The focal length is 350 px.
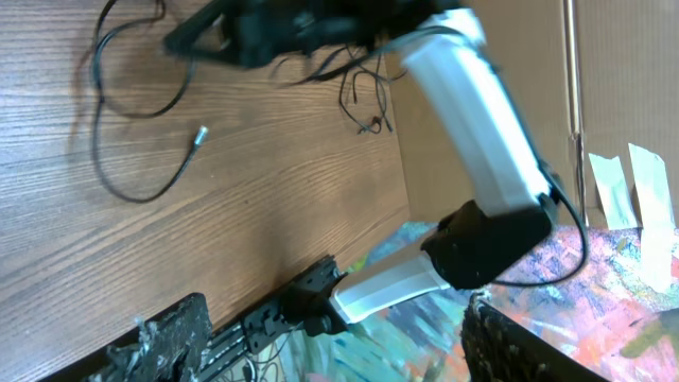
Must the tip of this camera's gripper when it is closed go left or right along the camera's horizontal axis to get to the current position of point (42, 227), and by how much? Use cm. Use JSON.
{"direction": "left", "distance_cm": 32.0}

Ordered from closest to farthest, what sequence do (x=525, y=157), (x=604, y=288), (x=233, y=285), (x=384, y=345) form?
1. (x=525, y=157)
2. (x=233, y=285)
3. (x=604, y=288)
4. (x=384, y=345)

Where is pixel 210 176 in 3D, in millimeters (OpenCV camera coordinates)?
(-200, -23, 529)

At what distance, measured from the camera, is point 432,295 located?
1112 millimetres

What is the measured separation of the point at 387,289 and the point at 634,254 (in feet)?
2.242

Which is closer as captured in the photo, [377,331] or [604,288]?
[604,288]

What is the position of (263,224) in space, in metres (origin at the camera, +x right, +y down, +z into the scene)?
(-0.135, 0.058, 0.607)

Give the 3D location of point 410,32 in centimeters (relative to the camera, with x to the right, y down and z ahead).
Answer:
(6.0, -13.8, 29.7)

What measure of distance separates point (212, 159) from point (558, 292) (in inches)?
34.77

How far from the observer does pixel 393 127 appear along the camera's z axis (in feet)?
3.249

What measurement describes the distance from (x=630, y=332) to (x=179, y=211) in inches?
39.61

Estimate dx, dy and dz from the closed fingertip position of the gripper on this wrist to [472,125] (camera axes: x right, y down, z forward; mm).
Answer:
(116, -91, 206)

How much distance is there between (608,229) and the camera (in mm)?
768

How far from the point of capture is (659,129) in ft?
2.212

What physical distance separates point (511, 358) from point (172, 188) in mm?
493

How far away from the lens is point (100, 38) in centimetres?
41.7

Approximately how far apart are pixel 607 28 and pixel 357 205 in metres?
0.628

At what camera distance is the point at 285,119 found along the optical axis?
659 millimetres

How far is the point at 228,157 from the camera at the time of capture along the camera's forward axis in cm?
55.5

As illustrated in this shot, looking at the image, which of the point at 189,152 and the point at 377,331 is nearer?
the point at 189,152

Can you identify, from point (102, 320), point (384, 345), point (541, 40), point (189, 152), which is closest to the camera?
point (102, 320)

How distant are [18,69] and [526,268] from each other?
1.048 meters

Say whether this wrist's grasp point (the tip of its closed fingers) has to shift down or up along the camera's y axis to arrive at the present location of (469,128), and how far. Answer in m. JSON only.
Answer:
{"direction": "up", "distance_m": 0.089}

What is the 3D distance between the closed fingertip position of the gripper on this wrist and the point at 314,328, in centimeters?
45.2

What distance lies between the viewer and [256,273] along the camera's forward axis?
590 millimetres

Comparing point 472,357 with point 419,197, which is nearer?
point 472,357

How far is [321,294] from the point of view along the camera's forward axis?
1.685 ft
